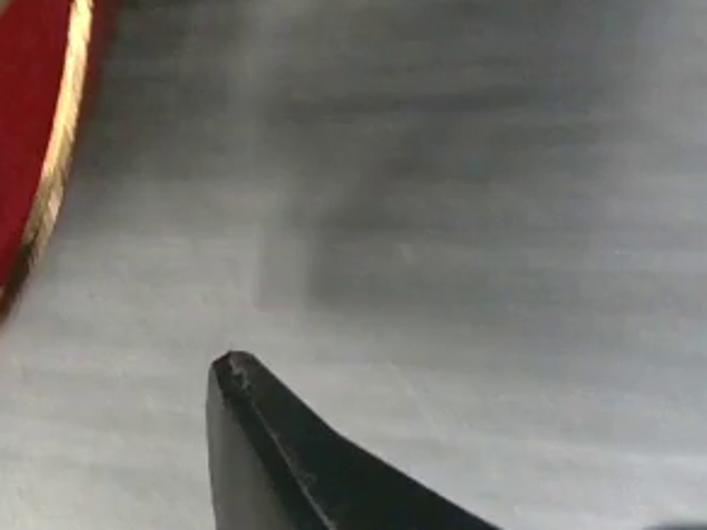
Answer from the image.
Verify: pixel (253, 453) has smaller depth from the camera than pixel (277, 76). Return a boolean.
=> true
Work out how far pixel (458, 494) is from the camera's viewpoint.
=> 16.8cm
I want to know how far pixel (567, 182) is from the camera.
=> 13.7cm
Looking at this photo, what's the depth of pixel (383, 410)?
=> 16.4cm
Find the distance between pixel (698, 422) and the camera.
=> 14.9cm
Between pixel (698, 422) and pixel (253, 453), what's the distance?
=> 6.9cm
